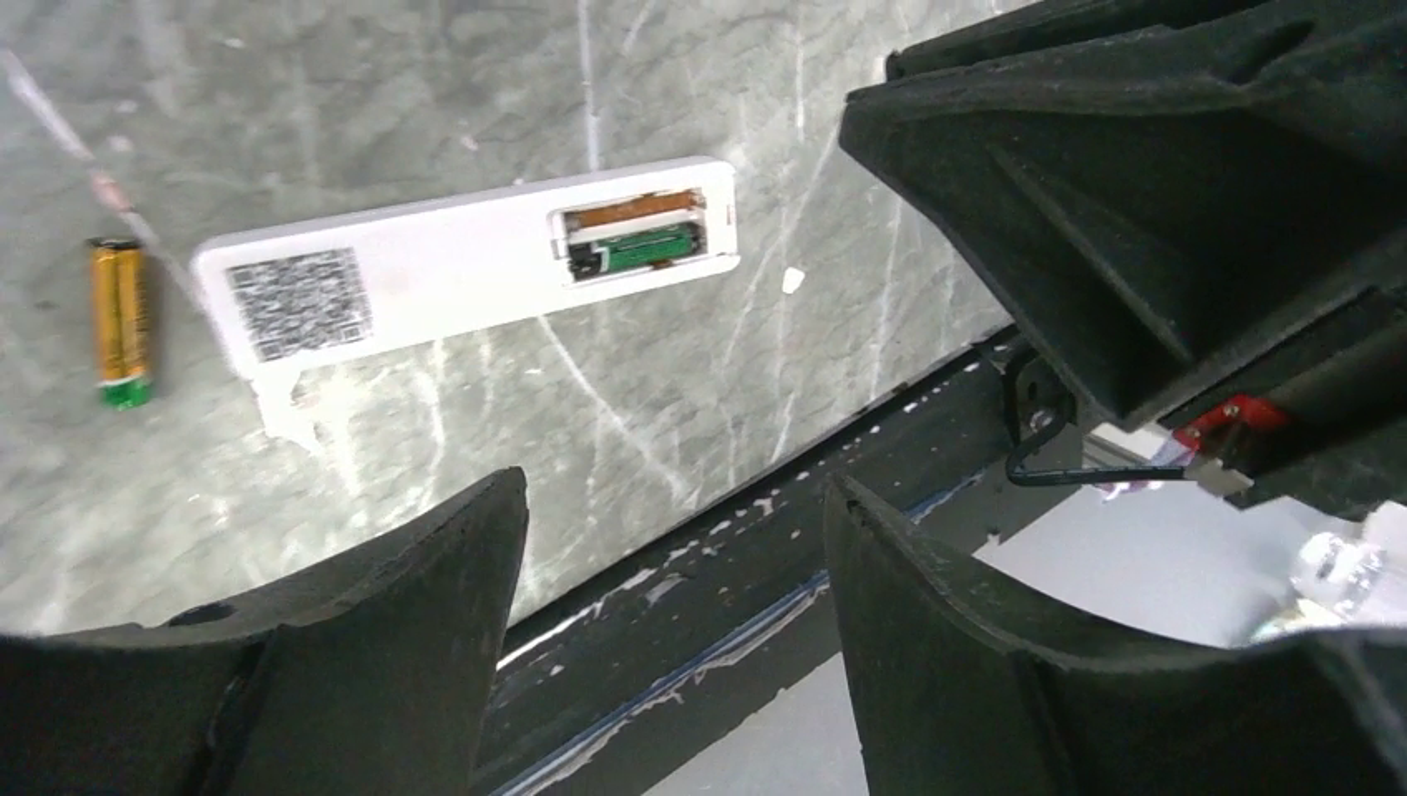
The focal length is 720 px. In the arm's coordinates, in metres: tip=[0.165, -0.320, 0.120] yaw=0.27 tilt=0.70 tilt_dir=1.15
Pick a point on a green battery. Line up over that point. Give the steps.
Green battery: at (120, 289)
Where the gripper would land: (532, 350)
Gap right in the image: about -0.103 m
Gap up in the image: about 0.033 m
Image right, in the arm's axes = (cos(yaw), sin(yaw)) = (cos(0.27), sin(0.27)) = (0.964, 0.267)
Image up, in the arm's axes = (-sin(yaw), cos(yaw)) = (-0.267, 0.964)
Move = gap right * image right + gap up * image up = -0.103 * (0.964, 0.267) + 0.033 * (-0.267, 0.964) = (-0.108, 0.004) m
Target = tip + move = (0.165, -0.320) + (-0.108, 0.004) = (0.057, -0.316) m
Length of the move = sqrt((-0.108)^2 + 0.004^2) = 0.108 m
Lined up to begin with (within 0.02 m)? 0.108 >= 0.02, so no
